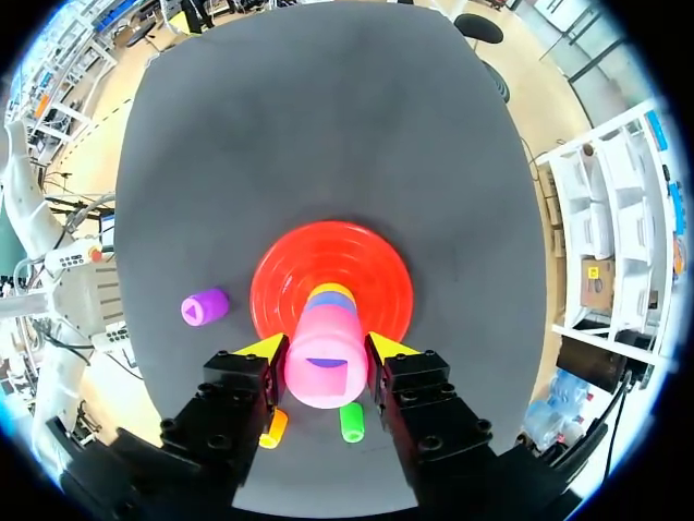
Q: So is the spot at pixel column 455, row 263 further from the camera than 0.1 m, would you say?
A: yes
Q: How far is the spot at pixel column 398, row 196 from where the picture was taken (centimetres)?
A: about 24.2 cm
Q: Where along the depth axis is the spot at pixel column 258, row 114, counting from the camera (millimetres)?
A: about 236 mm
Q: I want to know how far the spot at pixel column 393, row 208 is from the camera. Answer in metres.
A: about 0.243 m
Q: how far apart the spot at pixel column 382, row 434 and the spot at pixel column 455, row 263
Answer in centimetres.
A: about 24.7 cm
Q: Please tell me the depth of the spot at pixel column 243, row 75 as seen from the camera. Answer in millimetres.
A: about 232 mm
